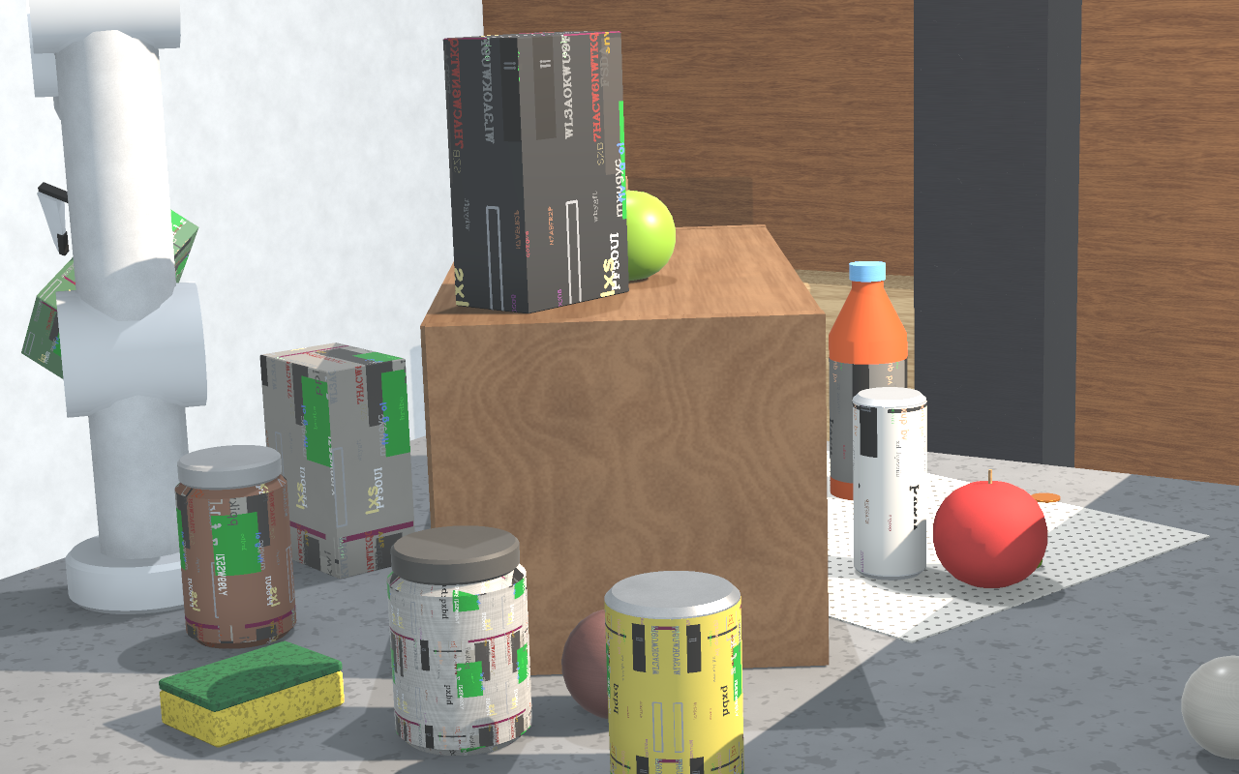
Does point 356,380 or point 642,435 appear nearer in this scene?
point 642,435

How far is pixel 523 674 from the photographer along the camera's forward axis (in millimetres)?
1136

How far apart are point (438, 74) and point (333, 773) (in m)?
3.821

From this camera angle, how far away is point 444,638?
3.627 feet

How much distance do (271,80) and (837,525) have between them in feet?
10.077

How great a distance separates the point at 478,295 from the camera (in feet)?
4.150

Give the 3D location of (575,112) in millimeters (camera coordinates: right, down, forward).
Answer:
(-28, -176, 1253)

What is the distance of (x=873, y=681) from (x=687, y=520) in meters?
0.154

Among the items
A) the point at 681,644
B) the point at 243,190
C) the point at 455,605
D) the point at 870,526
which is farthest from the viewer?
the point at 243,190

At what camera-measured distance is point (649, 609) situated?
3.382 feet

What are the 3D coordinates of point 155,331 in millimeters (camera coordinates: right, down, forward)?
(-328, -39, 1381)

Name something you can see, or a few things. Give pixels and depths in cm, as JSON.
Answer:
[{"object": "sponge", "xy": [251, 693], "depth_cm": 115.9}]

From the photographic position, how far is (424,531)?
1160 mm

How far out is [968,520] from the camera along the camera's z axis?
1.363 m

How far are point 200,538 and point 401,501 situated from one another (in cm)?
22.2

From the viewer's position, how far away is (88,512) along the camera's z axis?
4.104 meters

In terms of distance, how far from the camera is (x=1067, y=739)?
44.12 inches

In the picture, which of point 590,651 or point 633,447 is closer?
point 590,651
